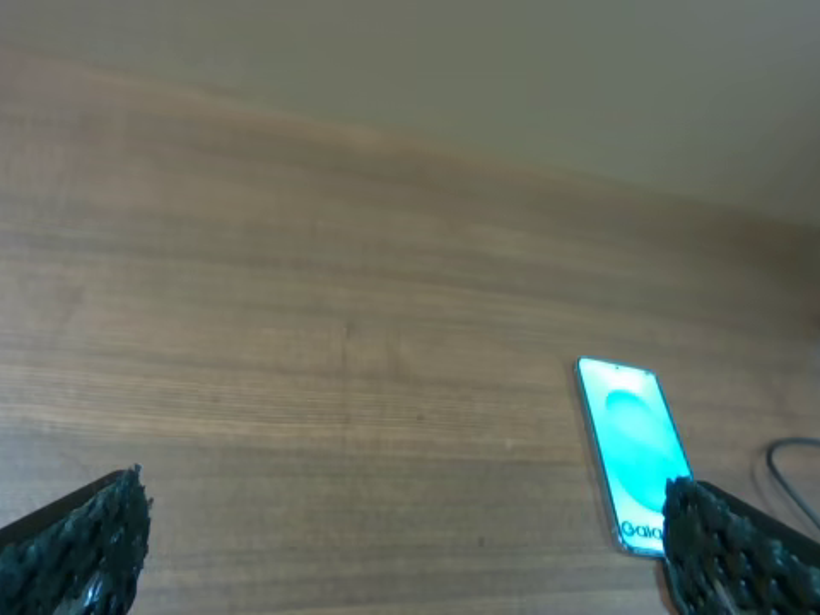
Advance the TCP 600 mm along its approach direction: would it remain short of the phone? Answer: nope
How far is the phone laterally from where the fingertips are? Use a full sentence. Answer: To be in line with the phone, the fingertips should slide 150 mm right.
